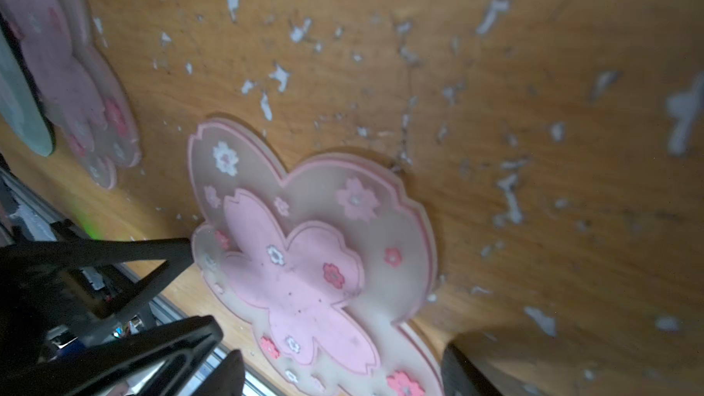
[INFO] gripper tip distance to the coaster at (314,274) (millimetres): 33
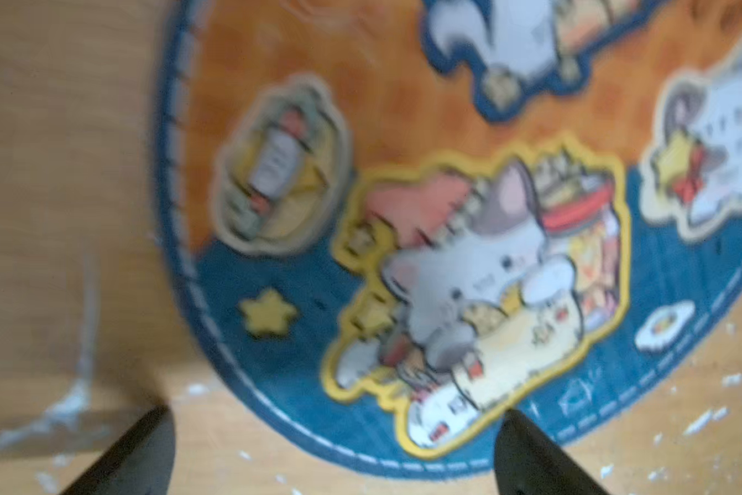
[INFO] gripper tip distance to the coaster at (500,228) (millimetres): 66
